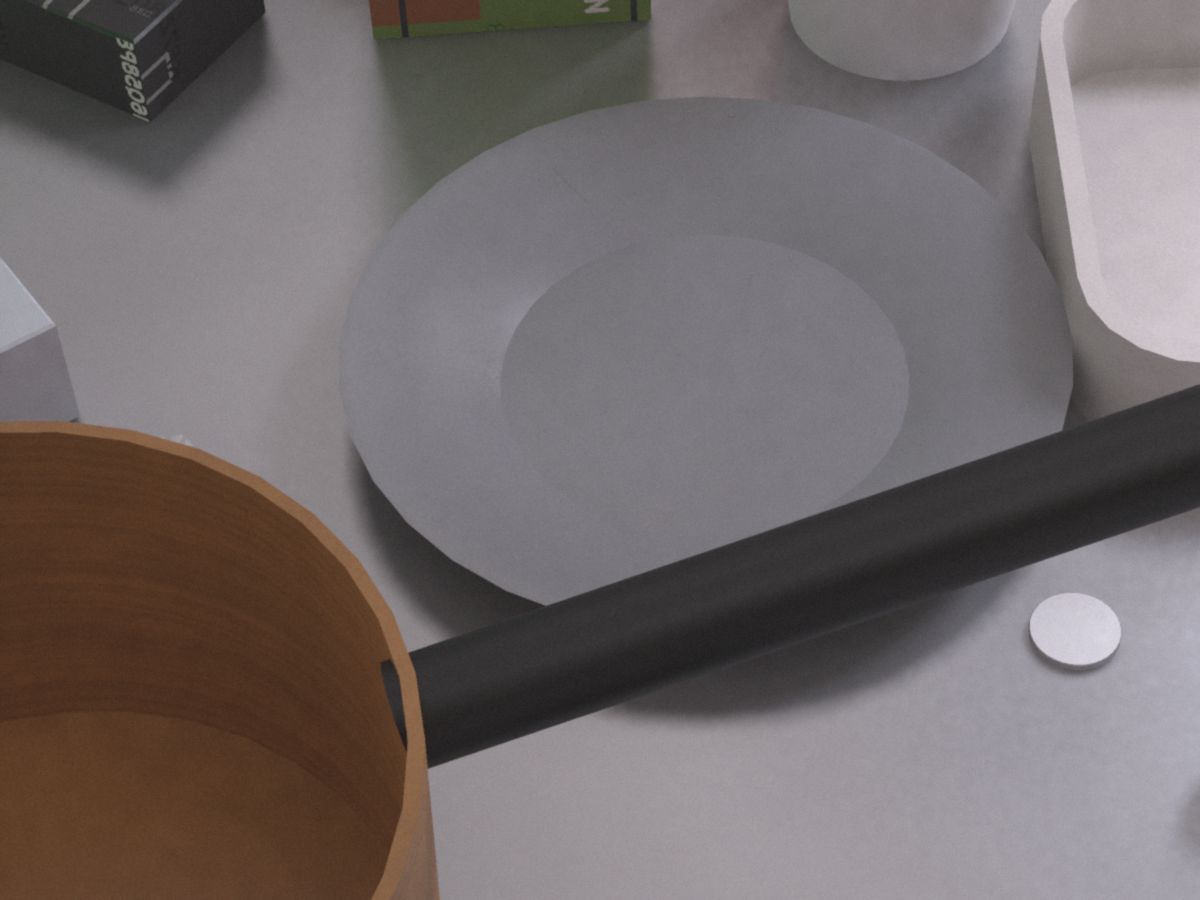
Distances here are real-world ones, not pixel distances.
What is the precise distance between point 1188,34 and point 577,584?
24.5cm

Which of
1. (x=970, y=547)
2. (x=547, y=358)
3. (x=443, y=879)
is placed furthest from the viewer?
(x=547, y=358)

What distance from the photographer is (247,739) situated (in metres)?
0.599

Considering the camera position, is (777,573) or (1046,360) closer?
(777,573)

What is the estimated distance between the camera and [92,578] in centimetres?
57.2

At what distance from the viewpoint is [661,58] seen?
0.751 m

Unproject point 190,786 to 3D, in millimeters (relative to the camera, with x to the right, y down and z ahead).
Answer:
(-89, 73, 592)

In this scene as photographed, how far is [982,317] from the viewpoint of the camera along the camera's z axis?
2.184ft

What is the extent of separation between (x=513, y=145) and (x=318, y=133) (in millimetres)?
62

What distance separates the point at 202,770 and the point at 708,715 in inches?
4.41

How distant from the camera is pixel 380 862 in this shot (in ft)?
1.894

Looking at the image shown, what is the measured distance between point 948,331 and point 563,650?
0.206 metres

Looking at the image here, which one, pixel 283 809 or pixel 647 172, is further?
pixel 647 172

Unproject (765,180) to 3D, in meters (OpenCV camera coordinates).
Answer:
(0.043, -0.070, 0.702)

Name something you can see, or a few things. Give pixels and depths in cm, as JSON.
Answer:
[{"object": "plate", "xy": [688, 337], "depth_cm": 67.5}]

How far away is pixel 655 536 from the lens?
0.632 metres

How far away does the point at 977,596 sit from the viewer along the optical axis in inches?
24.57

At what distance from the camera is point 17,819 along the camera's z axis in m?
0.588
